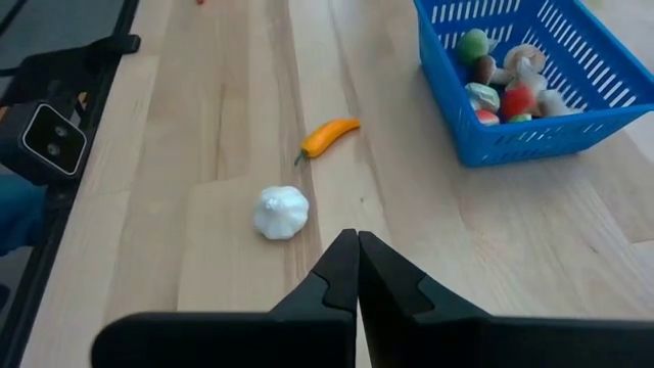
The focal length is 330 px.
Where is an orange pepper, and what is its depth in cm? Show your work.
Pixel: (327, 135)
Edges: (297, 157), (352, 117)
Size in the image = √((352 - 297)² + (157 - 117)²) = 68 px
Physical size ≈ 5.4 cm
Distance from the camera = focal length · physical size / size in the image = 330 · 5.4 / 68 = 26.2 cm
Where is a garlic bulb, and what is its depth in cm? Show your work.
Pixel: (280, 213)
Edges: (253, 213), (308, 213)
Size in the image = 308 - 253 = 55 px
Physical size ≈ 3.5 cm
Distance from the camera = focal length · physical size / size in the image = 330 · 3.5 / 55 = 21.0 cm
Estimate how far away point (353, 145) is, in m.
0.259
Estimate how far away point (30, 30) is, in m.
1.891
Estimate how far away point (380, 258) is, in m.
0.083
